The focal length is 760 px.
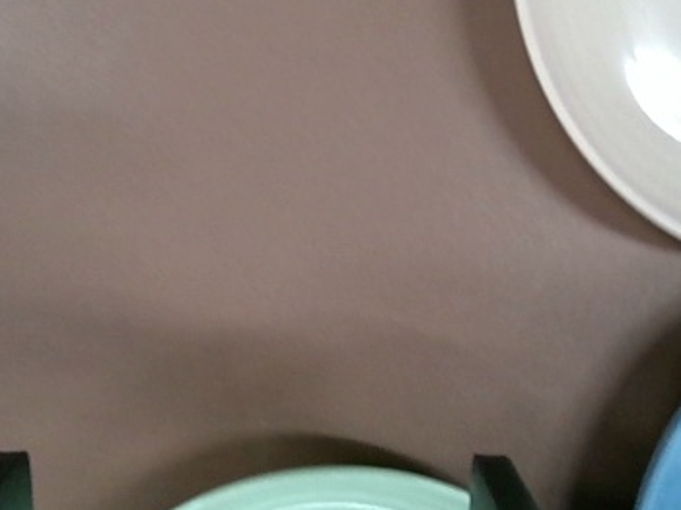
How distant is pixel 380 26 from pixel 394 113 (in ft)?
0.09

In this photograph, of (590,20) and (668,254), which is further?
(668,254)

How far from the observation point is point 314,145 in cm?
24.3

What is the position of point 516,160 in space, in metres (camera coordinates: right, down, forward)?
(0.057, -0.031, 0.248)

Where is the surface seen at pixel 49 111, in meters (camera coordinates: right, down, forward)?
(-0.094, -0.046, 0.237)

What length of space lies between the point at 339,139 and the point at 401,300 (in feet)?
0.19

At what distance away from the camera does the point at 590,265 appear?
0.835ft

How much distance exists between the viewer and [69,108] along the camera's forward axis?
23.7cm

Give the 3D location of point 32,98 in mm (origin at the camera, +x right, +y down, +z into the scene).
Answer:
(-100, -51, 236)

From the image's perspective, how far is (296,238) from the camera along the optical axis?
24.7cm

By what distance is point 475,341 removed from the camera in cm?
25.5

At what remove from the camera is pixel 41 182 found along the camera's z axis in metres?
0.24

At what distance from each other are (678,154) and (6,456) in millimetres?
206

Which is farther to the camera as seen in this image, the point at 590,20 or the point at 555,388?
the point at 555,388

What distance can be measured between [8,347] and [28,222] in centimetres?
4.2

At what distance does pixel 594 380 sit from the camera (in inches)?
10.21

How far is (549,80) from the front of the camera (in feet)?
0.72

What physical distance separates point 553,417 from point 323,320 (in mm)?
84

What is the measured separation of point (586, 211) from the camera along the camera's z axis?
252 millimetres

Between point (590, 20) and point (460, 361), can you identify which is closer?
point (590, 20)

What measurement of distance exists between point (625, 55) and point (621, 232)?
0.189 ft
